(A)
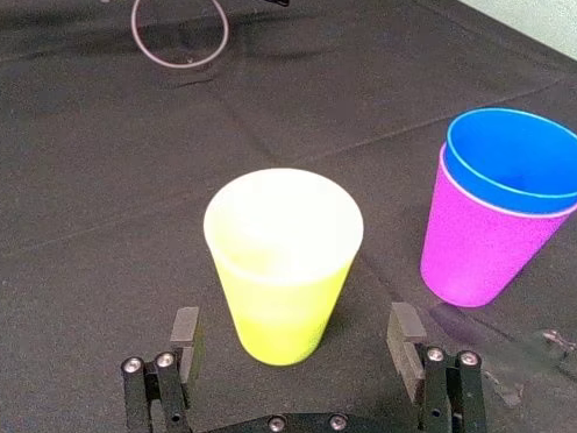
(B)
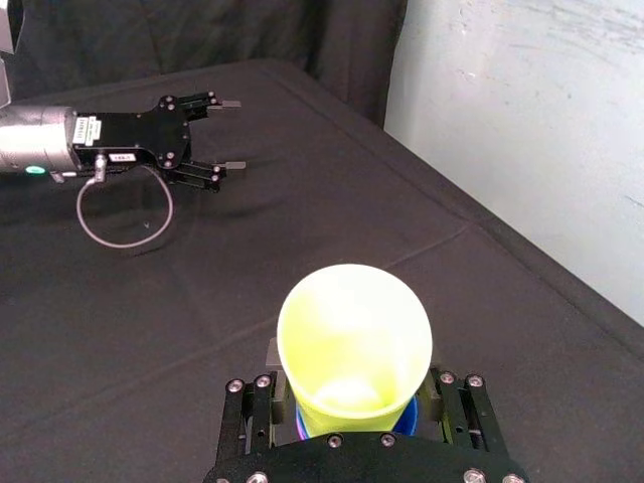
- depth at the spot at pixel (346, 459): 11.8 centimeters
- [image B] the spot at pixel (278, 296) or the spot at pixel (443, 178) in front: the spot at pixel (278, 296)
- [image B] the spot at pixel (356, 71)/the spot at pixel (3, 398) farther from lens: the spot at pixel (356, 71)
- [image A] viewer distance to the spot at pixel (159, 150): 34.3 centimeters
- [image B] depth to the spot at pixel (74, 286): 37.4 centimeters
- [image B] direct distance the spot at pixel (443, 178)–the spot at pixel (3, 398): 49.5 centimeters
